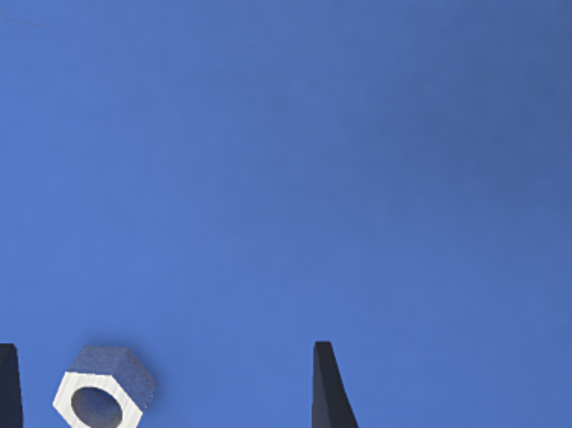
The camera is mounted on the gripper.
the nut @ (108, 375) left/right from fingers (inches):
left: 0.7
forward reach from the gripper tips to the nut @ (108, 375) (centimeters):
5.2
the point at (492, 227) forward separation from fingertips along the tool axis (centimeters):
3.6
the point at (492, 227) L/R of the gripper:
right
